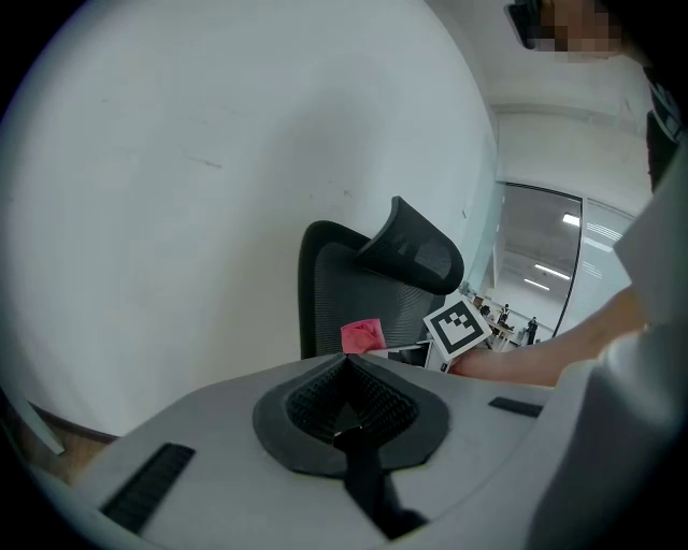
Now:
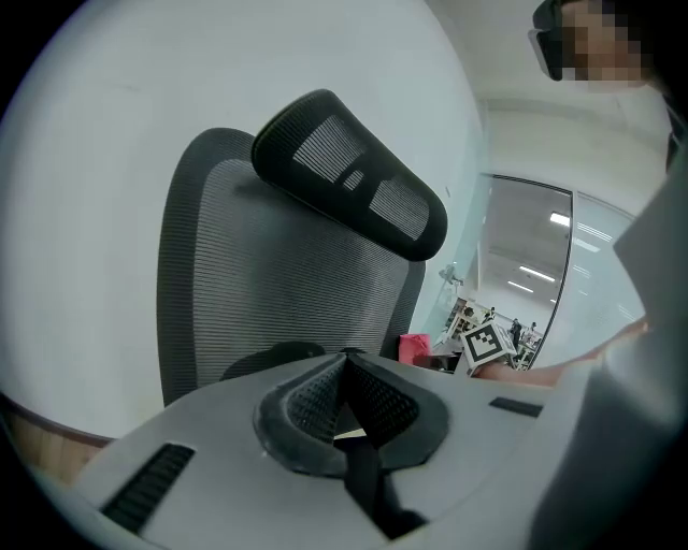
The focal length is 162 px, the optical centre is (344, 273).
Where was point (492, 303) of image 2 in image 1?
[508, 301]
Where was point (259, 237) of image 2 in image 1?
[351, 294]
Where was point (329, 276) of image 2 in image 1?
[388, 311]
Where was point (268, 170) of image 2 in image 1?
[363, 259]
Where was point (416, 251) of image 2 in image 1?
[440, 289]
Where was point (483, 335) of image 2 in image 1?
moved
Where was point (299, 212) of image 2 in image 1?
[372, 273]
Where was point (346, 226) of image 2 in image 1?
[398, 277]
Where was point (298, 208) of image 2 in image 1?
[371, 271]
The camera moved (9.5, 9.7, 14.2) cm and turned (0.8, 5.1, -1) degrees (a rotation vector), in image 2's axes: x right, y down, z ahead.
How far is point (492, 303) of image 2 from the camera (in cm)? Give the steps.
In image 1: (508, 301)
Lens distortion: too large to triangulate
Depth ≈ 511.0 cm
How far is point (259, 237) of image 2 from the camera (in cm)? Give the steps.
In image 1: (351, 294)
Lens distortion: too large to triangulate
Depth ≈ 19.7 cm
